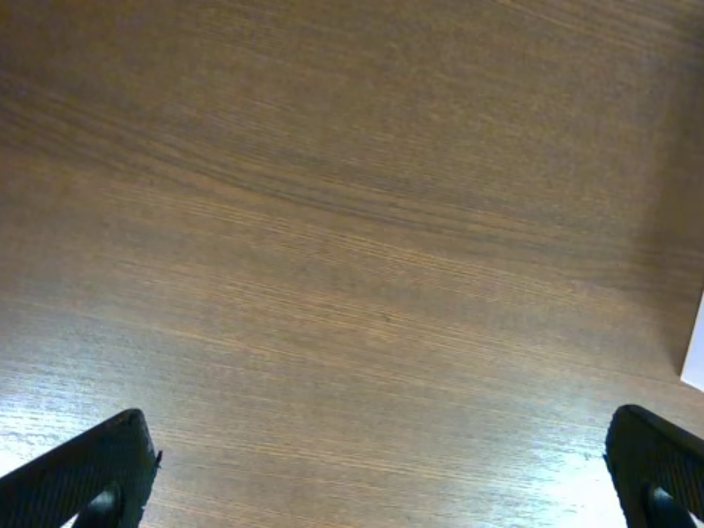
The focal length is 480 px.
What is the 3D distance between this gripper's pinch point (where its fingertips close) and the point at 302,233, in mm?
249

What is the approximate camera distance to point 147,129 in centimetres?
32.7

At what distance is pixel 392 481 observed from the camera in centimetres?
35.5

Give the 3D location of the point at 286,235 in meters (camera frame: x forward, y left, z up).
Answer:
(0.335, 0.044, 0.020)

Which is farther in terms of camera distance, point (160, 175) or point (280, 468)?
point (280, 468)

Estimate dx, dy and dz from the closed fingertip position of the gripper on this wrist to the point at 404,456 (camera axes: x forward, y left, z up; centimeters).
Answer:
(25.8, -3.3, -11.0)

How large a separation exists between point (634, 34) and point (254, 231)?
0.302m

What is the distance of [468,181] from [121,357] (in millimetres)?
272

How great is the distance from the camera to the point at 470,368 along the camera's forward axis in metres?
0.347

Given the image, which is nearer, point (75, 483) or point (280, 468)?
point (75, 483)

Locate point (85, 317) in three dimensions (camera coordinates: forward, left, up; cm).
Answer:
(33.9, 18.2, -3.7)

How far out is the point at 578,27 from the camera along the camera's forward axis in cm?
32.2

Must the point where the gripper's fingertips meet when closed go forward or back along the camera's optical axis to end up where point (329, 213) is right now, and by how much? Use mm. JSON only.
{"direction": "forward", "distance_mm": 239}

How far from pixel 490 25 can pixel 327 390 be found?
0.923 feet

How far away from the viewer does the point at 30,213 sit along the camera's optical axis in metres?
0.332

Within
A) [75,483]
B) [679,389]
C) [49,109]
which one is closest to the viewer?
[75,483]

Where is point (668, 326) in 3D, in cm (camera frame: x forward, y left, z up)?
(34.5, -24.2, -4.8)

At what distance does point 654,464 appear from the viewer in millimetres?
76

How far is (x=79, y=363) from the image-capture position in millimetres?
342

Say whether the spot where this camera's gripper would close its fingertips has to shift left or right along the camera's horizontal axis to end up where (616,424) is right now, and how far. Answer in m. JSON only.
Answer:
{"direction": "right", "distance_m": 0.046}

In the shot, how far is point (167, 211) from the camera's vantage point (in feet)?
1.090

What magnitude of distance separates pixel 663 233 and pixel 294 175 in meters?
0.275

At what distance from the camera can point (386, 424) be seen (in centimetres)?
35.0

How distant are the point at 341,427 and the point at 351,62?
258 millimetres

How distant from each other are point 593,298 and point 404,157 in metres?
0.175

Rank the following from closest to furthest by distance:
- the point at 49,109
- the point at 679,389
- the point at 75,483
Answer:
the point at 75,483 < the point at 49,109 < the point at 679,389
